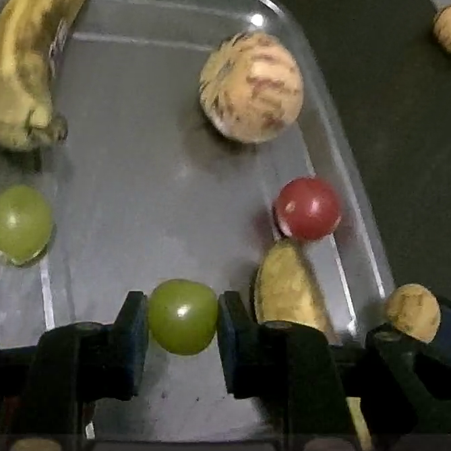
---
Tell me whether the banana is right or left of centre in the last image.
Left.
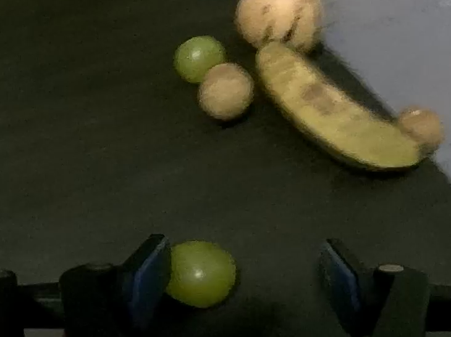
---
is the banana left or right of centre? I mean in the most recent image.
Right.
